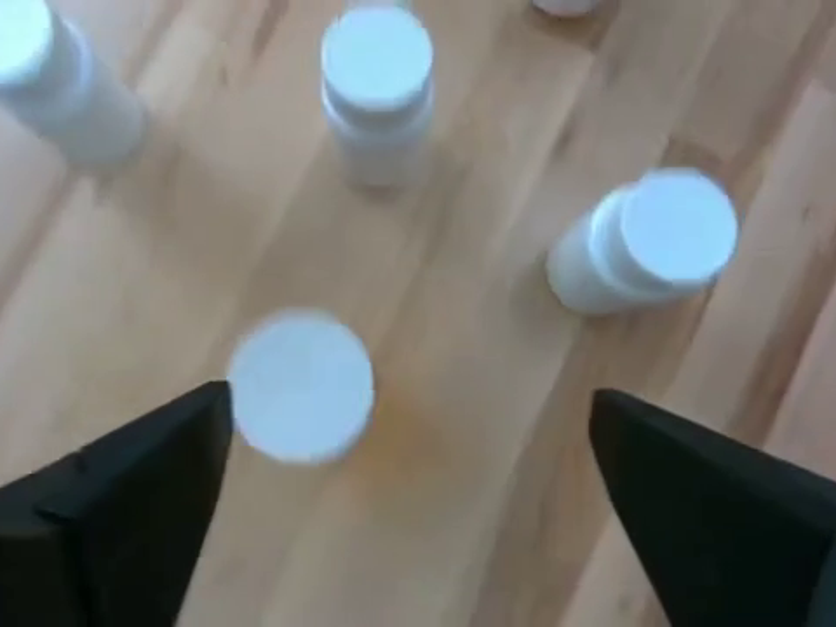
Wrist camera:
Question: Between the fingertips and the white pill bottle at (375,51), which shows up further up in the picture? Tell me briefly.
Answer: In the picture, the white pill bottle at (375,51) appears further up.

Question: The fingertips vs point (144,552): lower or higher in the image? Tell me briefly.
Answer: The fingertips are higher in the image.

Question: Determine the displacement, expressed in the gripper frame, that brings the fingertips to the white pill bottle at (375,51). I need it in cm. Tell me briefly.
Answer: You'd move 0.9cm left, 7.4cm up and 9.8cm forward.

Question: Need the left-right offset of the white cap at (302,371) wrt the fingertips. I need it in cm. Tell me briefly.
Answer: Estimate: 3.1cm left.

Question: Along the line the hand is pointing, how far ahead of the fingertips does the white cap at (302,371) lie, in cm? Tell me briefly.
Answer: Approx. 5.7cm.

